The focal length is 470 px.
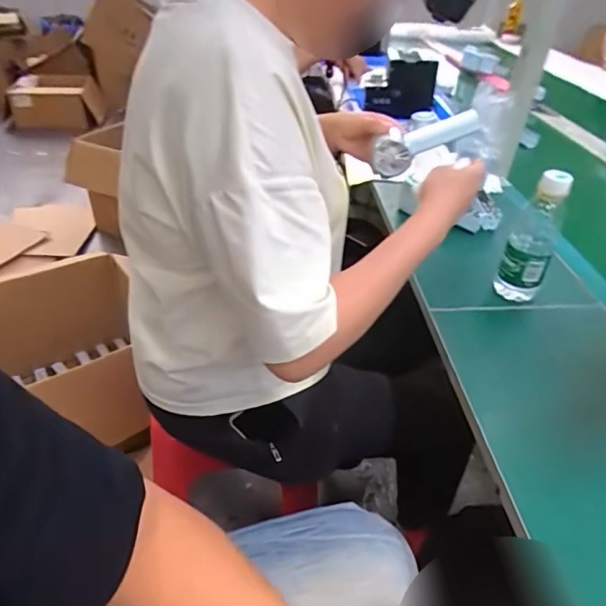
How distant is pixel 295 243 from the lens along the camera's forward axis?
44.5cm

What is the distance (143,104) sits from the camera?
58.0cm

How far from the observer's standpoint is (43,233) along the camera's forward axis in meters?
2.095

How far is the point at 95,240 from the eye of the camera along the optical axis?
2.121m

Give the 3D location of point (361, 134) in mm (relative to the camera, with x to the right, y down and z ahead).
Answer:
(92, -265, 744)

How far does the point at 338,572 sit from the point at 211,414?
292 mm

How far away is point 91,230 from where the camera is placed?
6.940 ft

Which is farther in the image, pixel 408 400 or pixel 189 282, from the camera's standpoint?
pixel 408 400

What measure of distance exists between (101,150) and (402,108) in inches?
45.05

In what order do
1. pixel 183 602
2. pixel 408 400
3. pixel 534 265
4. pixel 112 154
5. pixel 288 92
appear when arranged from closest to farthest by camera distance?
pixel 183 602
pixel 288 92
pixel 534 265
pixel 408 400
pixel 112 154

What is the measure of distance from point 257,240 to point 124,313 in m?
1.160

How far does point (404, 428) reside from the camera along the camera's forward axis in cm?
71.4

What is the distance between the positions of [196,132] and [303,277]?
0.924 feet

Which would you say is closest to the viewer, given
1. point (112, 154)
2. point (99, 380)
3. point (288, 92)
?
point (288, 92)

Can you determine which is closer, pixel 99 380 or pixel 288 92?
pixel 288 92

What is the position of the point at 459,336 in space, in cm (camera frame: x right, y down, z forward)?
(21.5, 4.7, 65.3)

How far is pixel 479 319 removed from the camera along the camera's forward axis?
2.139ft

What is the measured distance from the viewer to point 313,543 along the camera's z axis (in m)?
0.442

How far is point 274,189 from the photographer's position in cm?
42.9

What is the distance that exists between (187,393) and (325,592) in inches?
12.48

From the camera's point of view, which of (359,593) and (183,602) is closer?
(183,602)

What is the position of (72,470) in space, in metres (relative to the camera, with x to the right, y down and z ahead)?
(-0.138, 0.101, 0.285)

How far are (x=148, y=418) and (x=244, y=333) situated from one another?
68.7 centimetres
